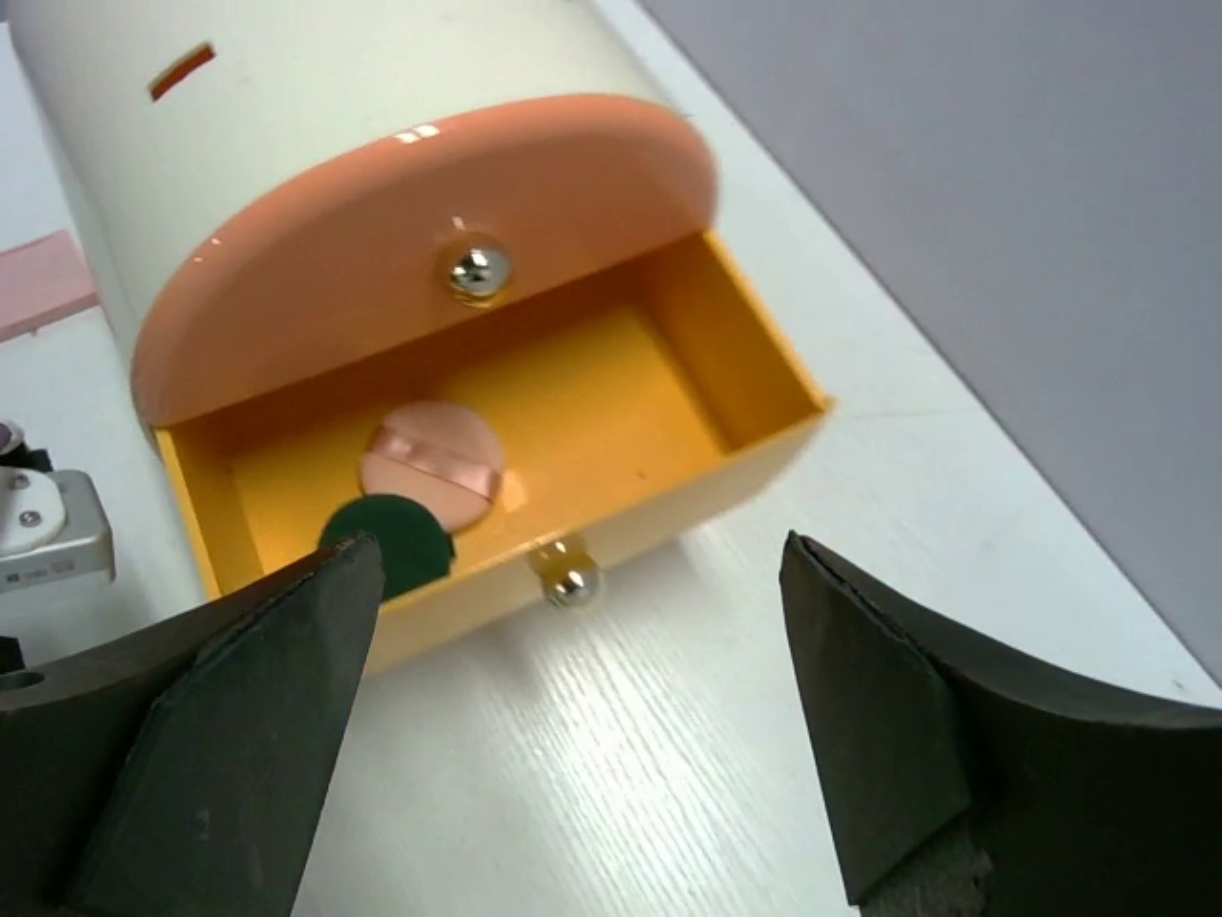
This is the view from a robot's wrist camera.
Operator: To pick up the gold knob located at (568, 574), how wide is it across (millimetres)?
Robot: It measures about 21 millimetres.
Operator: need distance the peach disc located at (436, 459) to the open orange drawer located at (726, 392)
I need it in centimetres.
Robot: About 12.9 centimetres, straight-line.
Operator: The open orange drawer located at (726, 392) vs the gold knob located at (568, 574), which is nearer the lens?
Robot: the gold knob
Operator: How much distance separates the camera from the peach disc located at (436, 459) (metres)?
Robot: The camera is 0.312 metres from the peach disc located at (436, 459).
